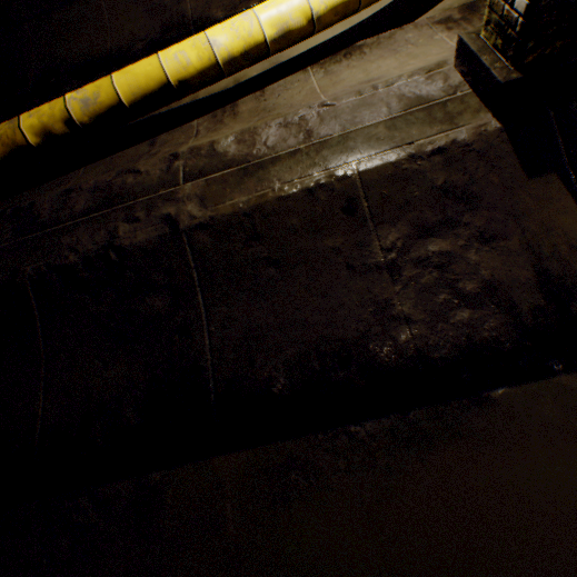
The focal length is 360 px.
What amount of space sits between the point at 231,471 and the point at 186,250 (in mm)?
1439

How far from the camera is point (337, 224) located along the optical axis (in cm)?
235

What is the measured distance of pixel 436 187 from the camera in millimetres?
2253

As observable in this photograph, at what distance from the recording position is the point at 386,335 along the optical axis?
214 cm

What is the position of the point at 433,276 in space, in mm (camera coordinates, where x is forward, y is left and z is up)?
(2191, -897, 85)

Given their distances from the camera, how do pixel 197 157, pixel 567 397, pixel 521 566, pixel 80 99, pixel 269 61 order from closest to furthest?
1. pixel 521 566
2. pixel 567 397
3. pixel 197 157
4. pixel 80 99
5. pixel 269 61

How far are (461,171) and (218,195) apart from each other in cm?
166

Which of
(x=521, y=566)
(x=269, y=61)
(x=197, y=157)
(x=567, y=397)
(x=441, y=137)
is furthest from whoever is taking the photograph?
(x=269, y=61)

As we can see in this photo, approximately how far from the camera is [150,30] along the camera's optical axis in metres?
4.83

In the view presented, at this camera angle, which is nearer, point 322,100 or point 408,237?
point 408,237

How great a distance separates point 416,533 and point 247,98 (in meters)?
3.75

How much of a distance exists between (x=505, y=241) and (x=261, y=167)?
169cm

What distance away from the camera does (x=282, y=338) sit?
2.29 metres

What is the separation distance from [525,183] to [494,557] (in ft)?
6.65

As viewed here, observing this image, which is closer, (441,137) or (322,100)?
(441,137)

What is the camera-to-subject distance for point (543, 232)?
2.11m

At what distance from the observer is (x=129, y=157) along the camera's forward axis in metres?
3.50

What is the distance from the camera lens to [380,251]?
7.52 feet

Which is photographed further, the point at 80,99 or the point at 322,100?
the point at 80,99

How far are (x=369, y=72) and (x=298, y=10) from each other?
86 cm

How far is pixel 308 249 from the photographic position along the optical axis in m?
2.38

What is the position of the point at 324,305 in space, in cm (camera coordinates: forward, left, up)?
(229, -23, -10)

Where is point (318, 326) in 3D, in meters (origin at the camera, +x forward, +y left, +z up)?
(2.27, -0.19, -0.23)
